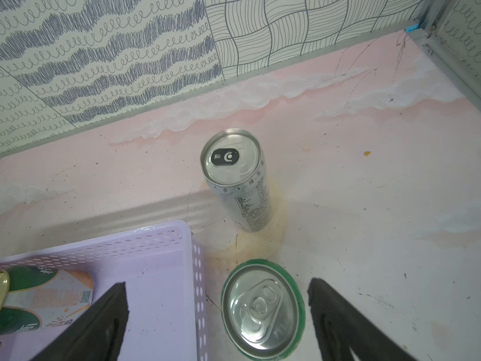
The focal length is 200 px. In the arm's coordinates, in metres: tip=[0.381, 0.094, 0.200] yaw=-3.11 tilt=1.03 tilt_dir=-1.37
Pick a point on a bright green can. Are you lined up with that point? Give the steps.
Bright green can: pixel (263, 307)
Spot straight below the gripper: (242, 298)
Gap right in the image ≈ 0.015 m
Gap up in the image ≈ -0.005 m
Image right, in the arm's axes = (cos(yaw), sin(yaw)) = (cos(-3.11), sin(-3.11)) = (-1.000, -0.032)
Image up, in the arm's axes = (-sin(yaw), cos(yaw)) = (0.032, -1.000)
Move = gap right × image right + gap up × image up = 0.015 × (-1.000, -0.032) + (-0.005) × (0.032, -1.000) = (-0.015, 0.005) m
Goal = tip + move = (0.381, 0.094) + (-0.015, 0.005) = (0.366, 0.099) m
Length of the move = √((-0.015)² + 0.005²) = 0.016 m
Lined up (within 0.02 m)? 0.016 < 0.02, so yes
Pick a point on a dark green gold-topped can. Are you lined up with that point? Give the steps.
Dark green gold-topped can: pixel (11, 299)
Spot straight below the gripper: (242, 298)
Gap right in the image ≈ -0.245 m
Gap up in the image ≈ -0.001 m
Image right, in the arm's axes = (cos(yaw), sin(yaw)) = (cos(-3.11), sin(-3.11)) = (-1.000, -0.032)
Image up, in the arm's axes = (-sin(yaw), cos(yaw)) = (0.032, -1.000)
Move = gap right × image right + gap up × image up = -0.245 × (-1.000, -0.032) + (-0.001) × (0.032, -1.000) = (0.245, 0.009) m
Goal = tip + move = (0.381, 0.094) + (0.245, 0.009) = (0.626, 0.103) m
Length of the move = √(0.245² + 0.009²) = 0.245 m
Lined up (within 0.02 m)? 0.245 ≥ 0.02, so no
